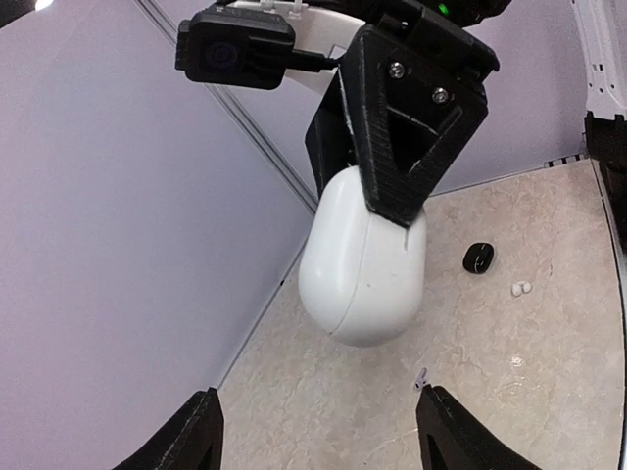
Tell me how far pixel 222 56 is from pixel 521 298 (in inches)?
17.78

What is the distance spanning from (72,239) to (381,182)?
0.66 m

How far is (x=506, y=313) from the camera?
407mm

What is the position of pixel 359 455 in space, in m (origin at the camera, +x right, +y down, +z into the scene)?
(0.057, 0.284, 0.384)

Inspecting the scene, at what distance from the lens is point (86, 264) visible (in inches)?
22.16

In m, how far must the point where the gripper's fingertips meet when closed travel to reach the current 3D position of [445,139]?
0.10

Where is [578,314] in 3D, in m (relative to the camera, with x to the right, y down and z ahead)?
(0.323, 0.097, 0.330)

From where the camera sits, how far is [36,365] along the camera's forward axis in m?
0.45

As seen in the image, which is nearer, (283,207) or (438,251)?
(438,251)

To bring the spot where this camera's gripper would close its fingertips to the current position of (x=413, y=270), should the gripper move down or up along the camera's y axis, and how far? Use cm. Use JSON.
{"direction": "up", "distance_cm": 4.0}

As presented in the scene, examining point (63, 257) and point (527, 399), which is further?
point (63, 257)

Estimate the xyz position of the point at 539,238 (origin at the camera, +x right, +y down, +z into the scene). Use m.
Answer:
(0.344, 0.004, 0.454)

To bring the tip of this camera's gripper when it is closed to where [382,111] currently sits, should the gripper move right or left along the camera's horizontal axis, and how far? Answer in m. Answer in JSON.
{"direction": "right", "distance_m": 0.023}

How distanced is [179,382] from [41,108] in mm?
645

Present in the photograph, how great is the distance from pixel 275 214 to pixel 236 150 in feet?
0.66

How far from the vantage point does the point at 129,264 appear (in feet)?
2.06

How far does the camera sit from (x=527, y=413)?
293 mm

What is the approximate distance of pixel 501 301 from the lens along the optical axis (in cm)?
42.8

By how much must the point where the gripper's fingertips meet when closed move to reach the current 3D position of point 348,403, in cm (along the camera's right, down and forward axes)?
(4.8, 19.4, 36.9)

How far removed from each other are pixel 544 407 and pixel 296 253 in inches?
29.11

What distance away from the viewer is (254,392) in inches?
23.73

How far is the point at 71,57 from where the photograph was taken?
56.6 cm

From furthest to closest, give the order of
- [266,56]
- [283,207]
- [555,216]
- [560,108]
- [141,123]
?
[283,207] > [141,123] > [560,108] > [555,216] > [266,56]

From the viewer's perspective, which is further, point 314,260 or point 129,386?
point 129,386

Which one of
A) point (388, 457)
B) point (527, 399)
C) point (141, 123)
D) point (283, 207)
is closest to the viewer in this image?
point (527, 399)

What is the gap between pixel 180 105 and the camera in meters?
0.77

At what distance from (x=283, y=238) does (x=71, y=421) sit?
2.232ft
